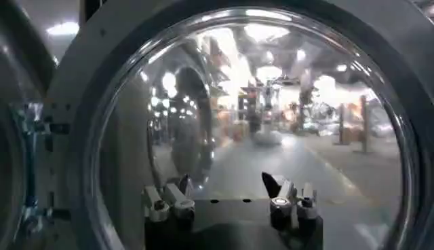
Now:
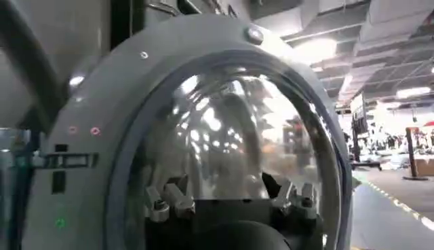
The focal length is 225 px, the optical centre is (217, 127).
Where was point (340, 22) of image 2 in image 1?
out of view
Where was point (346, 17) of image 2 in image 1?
out of view
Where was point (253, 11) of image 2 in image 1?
out of view
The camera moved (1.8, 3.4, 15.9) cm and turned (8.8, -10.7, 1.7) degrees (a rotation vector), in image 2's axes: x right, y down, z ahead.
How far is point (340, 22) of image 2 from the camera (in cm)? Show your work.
Match in image 1: out of view, so can't triangulate
Depth by eye ~ 583.7 cm
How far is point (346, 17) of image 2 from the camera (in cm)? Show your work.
Match in image 1: out of view, so can't triangulate
Depth by eye ~ 577.3 cm
